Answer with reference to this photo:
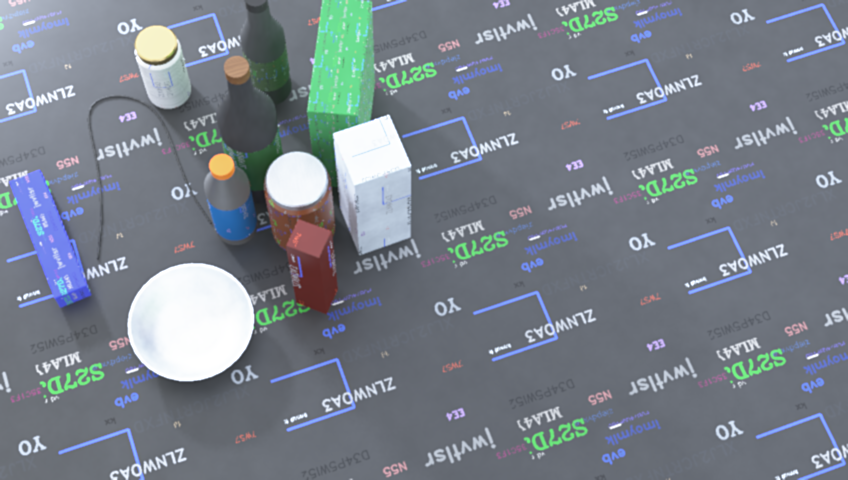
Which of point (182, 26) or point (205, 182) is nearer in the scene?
point (205, 182)

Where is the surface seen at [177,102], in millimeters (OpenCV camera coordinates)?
(-346, -193, 2070)

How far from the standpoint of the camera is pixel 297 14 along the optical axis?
2.151 metres

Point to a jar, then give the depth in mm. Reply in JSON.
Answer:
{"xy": [162, 66], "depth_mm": 1981}

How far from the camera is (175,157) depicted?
205.3 centimetres

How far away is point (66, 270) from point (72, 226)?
3.44 inches

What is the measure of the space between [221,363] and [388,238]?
0.279 m

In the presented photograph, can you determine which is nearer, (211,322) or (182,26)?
(211,322)

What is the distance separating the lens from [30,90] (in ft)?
6.871

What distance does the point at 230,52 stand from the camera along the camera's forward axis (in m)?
2.124

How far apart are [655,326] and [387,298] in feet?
1.177

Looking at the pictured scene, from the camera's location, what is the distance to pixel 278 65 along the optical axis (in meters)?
2.003

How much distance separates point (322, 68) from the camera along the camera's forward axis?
1872 mm

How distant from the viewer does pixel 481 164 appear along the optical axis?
2.054 metres

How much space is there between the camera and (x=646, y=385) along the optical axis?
6.313 feet

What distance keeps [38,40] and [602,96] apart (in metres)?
0.817

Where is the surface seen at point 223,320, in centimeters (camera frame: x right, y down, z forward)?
(-26.6, 10.7, 195.0)
